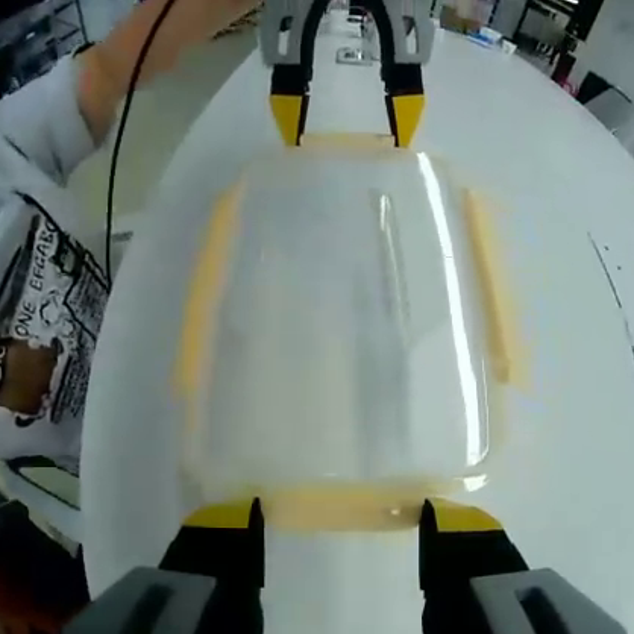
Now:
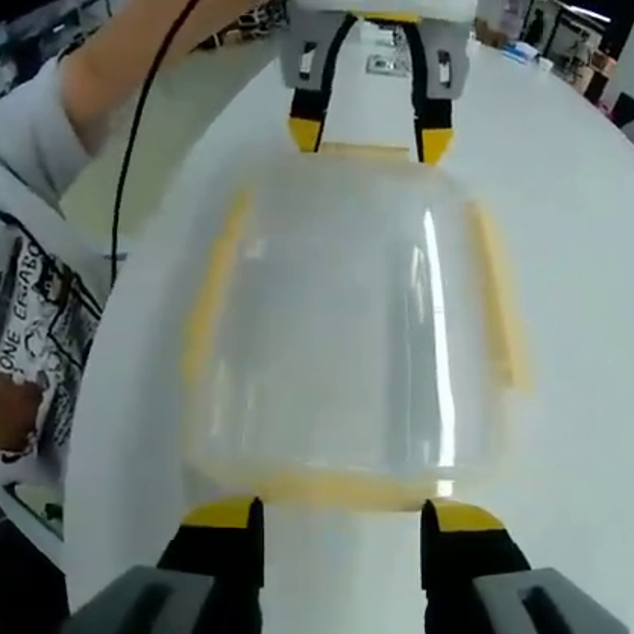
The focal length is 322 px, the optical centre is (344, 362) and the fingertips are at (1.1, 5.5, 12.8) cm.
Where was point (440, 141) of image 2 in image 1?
[413, 112]
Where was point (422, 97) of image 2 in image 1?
[390, 66]
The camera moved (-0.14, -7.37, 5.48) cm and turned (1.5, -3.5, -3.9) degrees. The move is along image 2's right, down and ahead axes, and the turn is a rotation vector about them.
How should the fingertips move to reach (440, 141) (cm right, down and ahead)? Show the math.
In image 1: (413, 112)
Lens distortion: too large to triangulate
Depth ≈ 16.2 cm
Right of the camera ≈ 6.1 cm
Down from the camera ≈ -14.1 cm
From the fingertips = (right, down, depth) - fingertips = (6.1, -14.1, 16.2) - (1.1, 5.5, 12.8) = (5.0, -19.6, 3.4) cm
Is that point where the fingertips would close? no
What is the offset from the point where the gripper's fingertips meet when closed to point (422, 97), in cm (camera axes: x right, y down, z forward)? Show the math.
In image 1: (390, 66)
Lens distortion: too large to triangulate
Depth ≈ 13.5 cm
Right of the camera ≈ 4.6 cm
Down from the camera ≈ -15.4 cm
From the fingertips = (right, down, depth) - fingertips = (4.6, -15.4, 13.5) - (1.1, 5.5, 12.8) = (3.5, -20.9, 0.7) cm
Is that point where the fingertips would close? no
